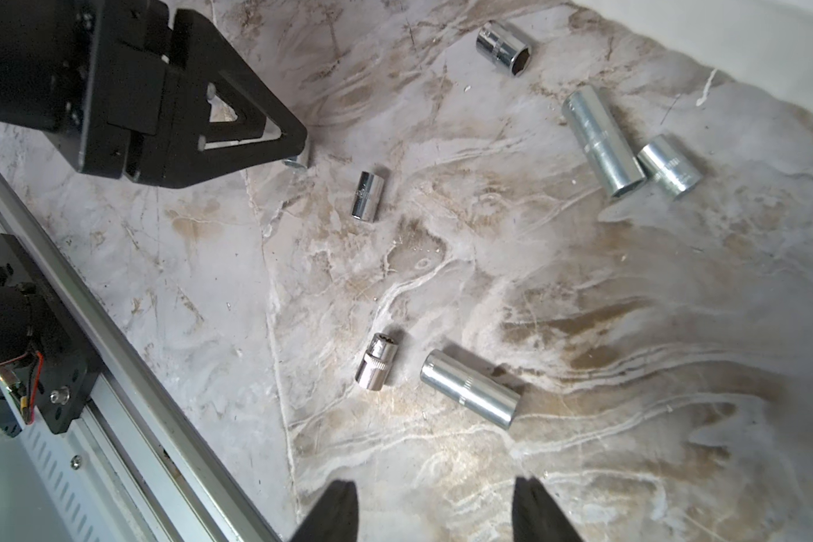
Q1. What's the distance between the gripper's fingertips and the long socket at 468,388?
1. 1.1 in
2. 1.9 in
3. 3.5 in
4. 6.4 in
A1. 3. 3.5 in

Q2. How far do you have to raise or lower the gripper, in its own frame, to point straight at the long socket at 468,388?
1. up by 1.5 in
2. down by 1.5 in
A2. 2. down by 1.5 in

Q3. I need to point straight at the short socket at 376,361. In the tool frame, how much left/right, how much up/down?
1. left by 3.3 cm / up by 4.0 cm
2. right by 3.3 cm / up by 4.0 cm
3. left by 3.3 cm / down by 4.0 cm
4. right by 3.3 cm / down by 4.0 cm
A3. 3. left by 3.3 cm / down by 4.0 cm

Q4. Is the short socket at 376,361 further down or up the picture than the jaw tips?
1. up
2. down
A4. 1. up

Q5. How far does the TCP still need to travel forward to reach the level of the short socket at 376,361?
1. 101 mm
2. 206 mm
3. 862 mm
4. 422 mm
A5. 1. 101 mm

